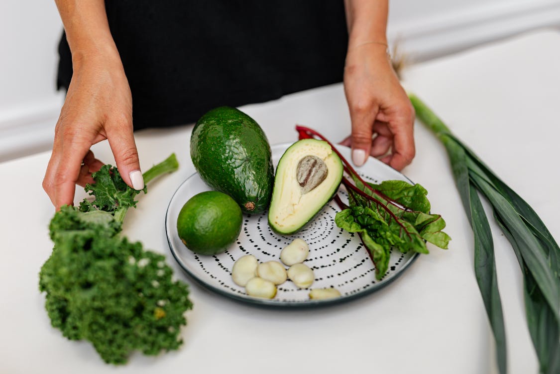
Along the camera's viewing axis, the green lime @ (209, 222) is 65.1 centimetres out.
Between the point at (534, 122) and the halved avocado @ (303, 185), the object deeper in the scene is the point at (534, 122).
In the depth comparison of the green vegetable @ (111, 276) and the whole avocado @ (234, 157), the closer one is the green vegetable.
